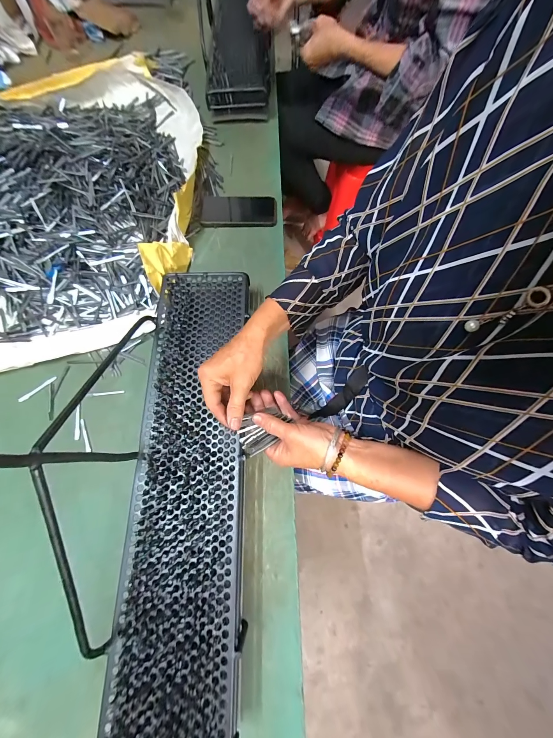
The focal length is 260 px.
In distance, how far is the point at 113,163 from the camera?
1.839ft

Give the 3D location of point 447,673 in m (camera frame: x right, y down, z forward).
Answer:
(0.563, 0.999, 0.850)

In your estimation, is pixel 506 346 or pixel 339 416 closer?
pixel 506 346

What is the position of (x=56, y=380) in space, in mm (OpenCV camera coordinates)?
(-399, 22, 469)

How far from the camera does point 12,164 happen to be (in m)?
0.507

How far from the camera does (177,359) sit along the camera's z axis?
15.70 inches

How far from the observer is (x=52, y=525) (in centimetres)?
23.0

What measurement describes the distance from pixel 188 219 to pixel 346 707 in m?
1.412

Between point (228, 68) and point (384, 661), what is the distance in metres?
1.718

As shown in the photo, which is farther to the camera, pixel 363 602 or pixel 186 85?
pixel 363 602

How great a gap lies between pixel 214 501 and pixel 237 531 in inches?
1.84

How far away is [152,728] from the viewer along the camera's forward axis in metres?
0.268

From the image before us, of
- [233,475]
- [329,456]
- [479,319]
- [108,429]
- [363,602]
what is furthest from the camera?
[363,602]

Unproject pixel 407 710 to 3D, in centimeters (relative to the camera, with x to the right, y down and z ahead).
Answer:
(39.6, 103.4, 78.4)

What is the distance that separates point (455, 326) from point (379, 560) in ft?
3.222

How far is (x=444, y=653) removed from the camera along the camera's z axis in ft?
2.869

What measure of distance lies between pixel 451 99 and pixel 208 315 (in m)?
0.354

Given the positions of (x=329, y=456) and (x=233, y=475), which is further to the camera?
(x=233, y=475)

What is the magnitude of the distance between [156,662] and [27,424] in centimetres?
41.2

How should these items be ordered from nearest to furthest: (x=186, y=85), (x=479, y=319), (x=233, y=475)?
(x=479, y=319) → (x=233, y=475) → (x=186, y=85)

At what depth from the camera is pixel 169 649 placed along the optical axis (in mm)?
288

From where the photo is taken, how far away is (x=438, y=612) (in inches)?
35.73

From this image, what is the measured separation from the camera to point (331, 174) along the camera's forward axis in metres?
1.025
